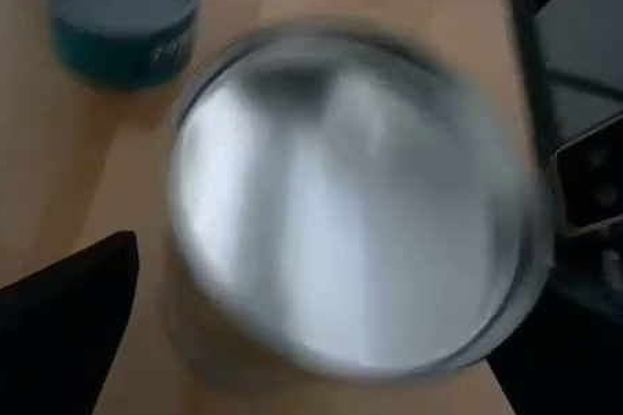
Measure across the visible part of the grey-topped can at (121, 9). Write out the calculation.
Real size ≈ 5.7 cm
Edges: (50, 9), (197, 9)
Size in the image = 197 − 50 = 147 px
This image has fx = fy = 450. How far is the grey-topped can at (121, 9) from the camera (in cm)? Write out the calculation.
Depth = focal length × real size ÷ size in the image = 450 × 5.7 ÷ 147 = 17.4 cm
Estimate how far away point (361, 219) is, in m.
0.086
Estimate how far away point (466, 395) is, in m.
0.170
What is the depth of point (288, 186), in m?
0.087
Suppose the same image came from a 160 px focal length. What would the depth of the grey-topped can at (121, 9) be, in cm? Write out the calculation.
Depth = focal length × real size ÷ size in the image = 160 × 5.7 ÷ 147 = 6.2 cm
